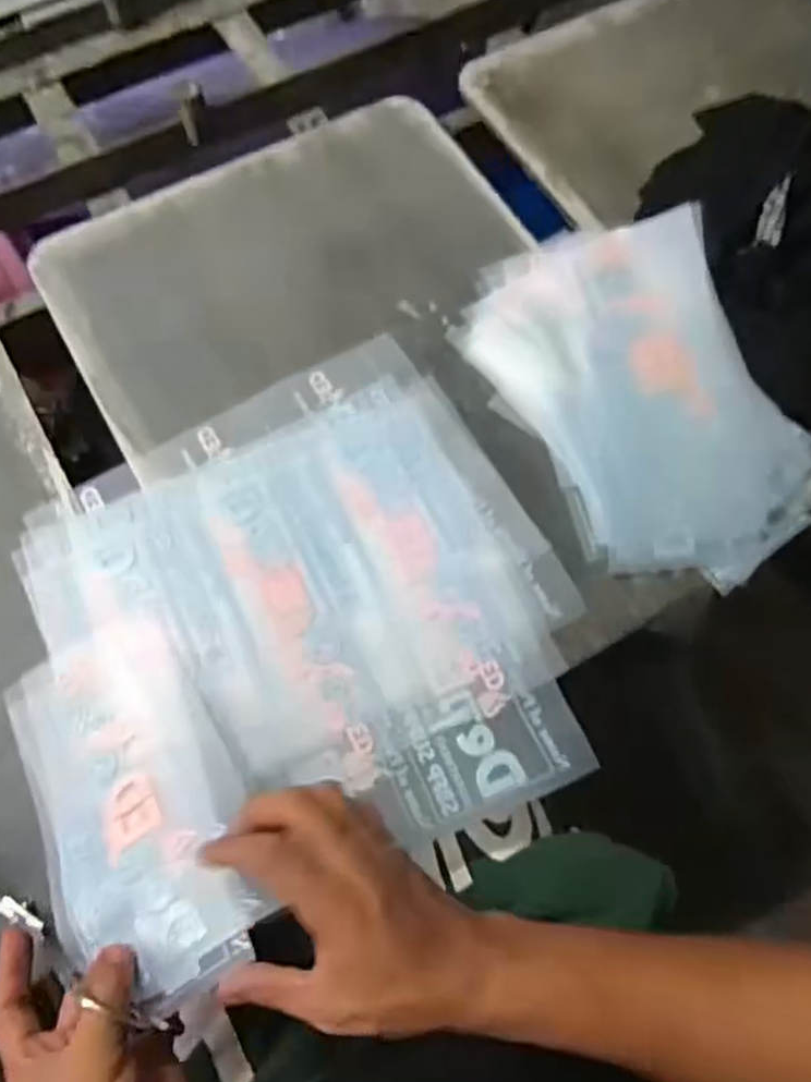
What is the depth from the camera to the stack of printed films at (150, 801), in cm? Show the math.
Edges: (99, 630), (181, 1002)
Physical span across the view ≈ 24.5 cm
Apparent span = √((181 − 99)² + (1002 − 630)²) = 381 px
Focal length ≈ 760 px
Depth = focal length × physical span ÷ apparent span = 760 × 24.5 ÷ 381 = 48.9 cm
